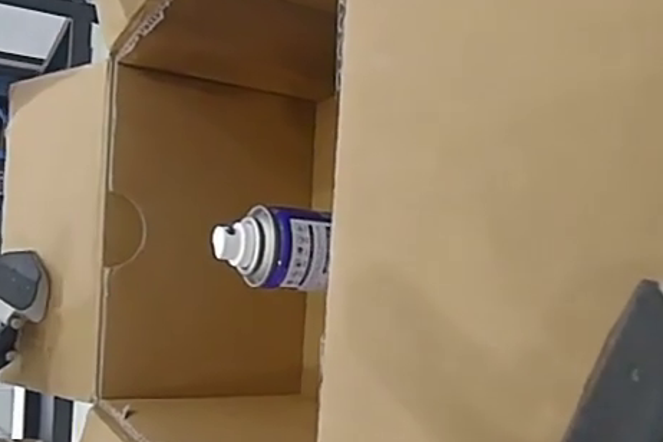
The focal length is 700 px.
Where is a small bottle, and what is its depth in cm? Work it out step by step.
Pixel: (276, 247)
Endpoints: (268, 287), (273, 206)
Size in pixels = √((273 − 268)² + (287 − 206)²) = 81 px
Physical size ≈ 4.2 cm
Distance = focal length × physical size / size in pixels = 700 × 4.2 / 81 = 36.3 cm
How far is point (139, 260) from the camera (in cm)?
45.7
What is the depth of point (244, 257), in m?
0.361
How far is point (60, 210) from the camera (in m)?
0.477
